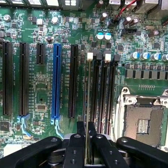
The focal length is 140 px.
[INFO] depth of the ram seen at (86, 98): 18.6 centimetres
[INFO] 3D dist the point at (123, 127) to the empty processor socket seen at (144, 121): 2.9 centimetres
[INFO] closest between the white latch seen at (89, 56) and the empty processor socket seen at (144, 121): The white latch
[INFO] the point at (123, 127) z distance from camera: 19.3 centimetres
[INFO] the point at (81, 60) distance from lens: 18.2 centimetres
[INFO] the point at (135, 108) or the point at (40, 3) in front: The point at (40, 3)
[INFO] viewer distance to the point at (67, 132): 18.9 centimetres
